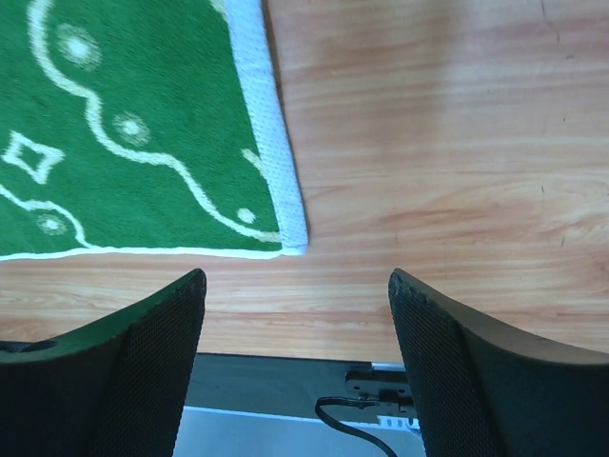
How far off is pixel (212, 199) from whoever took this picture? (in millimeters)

230 mm, roughly.

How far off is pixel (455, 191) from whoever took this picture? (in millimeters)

199 mm, roughly.

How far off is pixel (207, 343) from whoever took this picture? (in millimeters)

357 mm, roughly.

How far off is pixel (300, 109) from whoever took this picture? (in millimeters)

184 mm, roughly.

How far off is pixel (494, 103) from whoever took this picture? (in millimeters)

166 mm, roughly.

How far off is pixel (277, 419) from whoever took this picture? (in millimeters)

446 mm, roughly.

